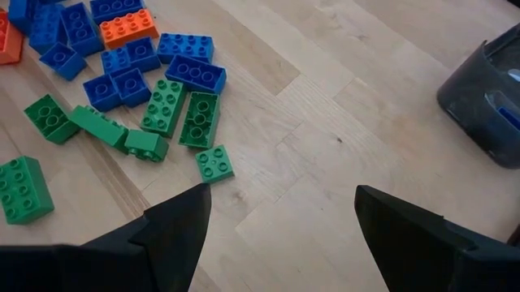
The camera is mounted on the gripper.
Which direction would be a mistaken instruction for sliding from the glossy square green brick at x=147, y=145 over to the green block at x=28, y=203 in this image, right or left?

right

If x-coordinates increased from the right edge toward the left edge, would the glossy square green brick at x=147, y=145 have a higher x-coordinate than the green block at x=28, y=203?

no

